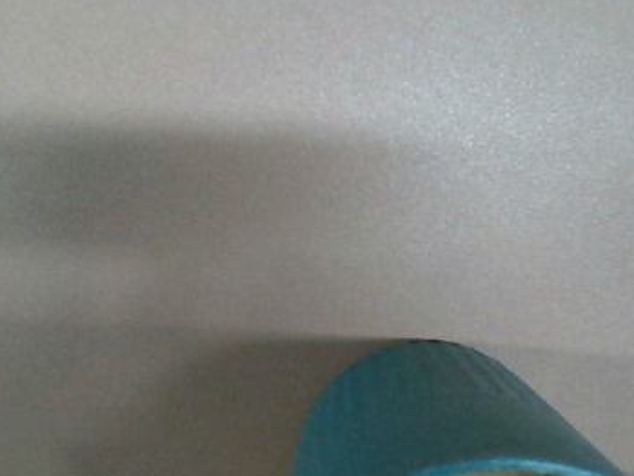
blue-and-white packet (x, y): Can't see any blue-and-white packet.
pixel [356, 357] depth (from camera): 203 millimeters.
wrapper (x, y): No wrapper in this image.
